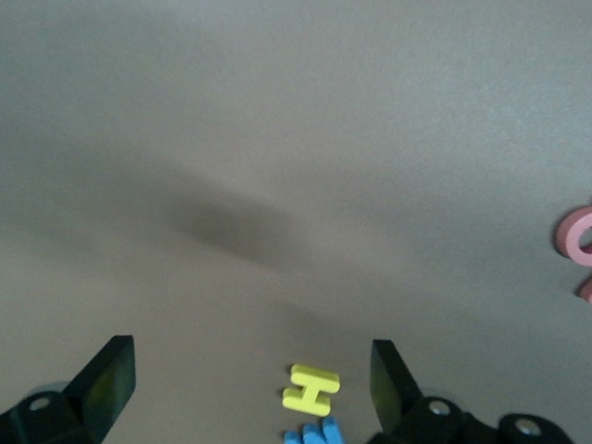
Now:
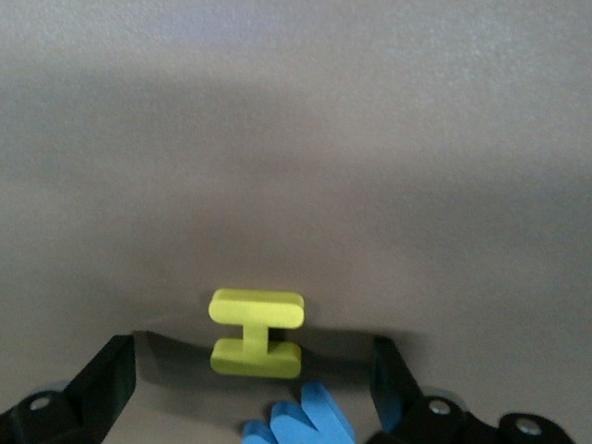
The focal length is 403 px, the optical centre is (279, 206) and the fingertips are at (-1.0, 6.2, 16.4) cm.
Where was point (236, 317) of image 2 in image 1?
[304, 382]
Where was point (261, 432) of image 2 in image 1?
[296, 439]
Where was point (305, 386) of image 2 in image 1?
[326, 418]
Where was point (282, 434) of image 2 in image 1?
[307, 441]
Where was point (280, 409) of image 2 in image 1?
[309, 428]
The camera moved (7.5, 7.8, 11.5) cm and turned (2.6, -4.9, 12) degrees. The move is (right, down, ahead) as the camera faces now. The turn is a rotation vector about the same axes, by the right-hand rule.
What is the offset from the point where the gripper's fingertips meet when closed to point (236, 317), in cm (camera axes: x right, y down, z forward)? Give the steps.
Match in image 1: (304, 382)
Lens distortion: small
Without the rotation = (304, 382) rotated by (-2.6, 4.9, -12) degrees = (379, 393)
Parallax in x = 379 - 236 = 143 px
Pixels from centre = 379 - 279 = 100 px
Depth = (focal length * move right - pixels from centre * move ahead) / parallax = (403 * 7.5 - 100 * 11.5) / 143 = (3022.5 - 1150) / 143 = 1872.5 / 143 = 13.1 cm
Right of the camera = (x - centre x) * depth / focal length = (236 - 279) * 13.1 / 403 = -1.4 cm
Down from the camera = (y - centre y) * depth / focal length = (317 - 206) * 13.1 / 403 = 3.6 cm
From the fingertips = (right, down, depth) - fingertips = (-1.4, 3.6, 13.1) - (-1.0, 6.2, 16.4) = (-0.4, -2.6, -3.3) cm
Would closing now pinch that exact spot? no
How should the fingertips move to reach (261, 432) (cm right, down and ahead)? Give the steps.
Match in image 1: (296, 439)
Lens distortion: small
Without the rotation = (296, 439) rotated by (-2.6, 4.9, -12) degrees = (384, 454)
Parallax in x = 384 - 261 = 123 px
Pixels from centre = 384 - 279 = 105 px
Depth = (focal length * move right - pixels from centre * move ahead) / parallax = (403 * 7.5 - 105 * 11.5) / 123 = (3022.5 - 1207.5) / 123 = 1815 / 123 = 14.8 cm
Right of the camera = (x - centre x) * depth / focal length = (261 - 279) * 14.8 / 403 = -0.7 cm
Down from the camera = (y - centre y) * depth / focal length = (432 - 206) * 14.8 / 403 = 8.3 cm
From the fingertips = (right, down, depth) - fingertips = (-0.7, 8.3, 14.8) - (-1.0, 6.2, 16.4) = (0.3, 2.1, -1.6) cm
Would closing now pinch that exact spot? no
